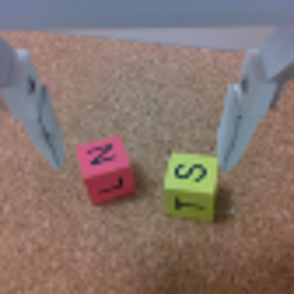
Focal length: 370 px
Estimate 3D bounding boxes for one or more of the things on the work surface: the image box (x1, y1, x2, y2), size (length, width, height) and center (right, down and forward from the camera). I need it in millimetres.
- yellow-green letter cube: [164, 154, 217, 220]; [64, 37, 35]; [32, 20, 276] mm
- red letter cube: [77, 136, 136, 203]; [36, 31, 35]; [-31, 20, 282] mm

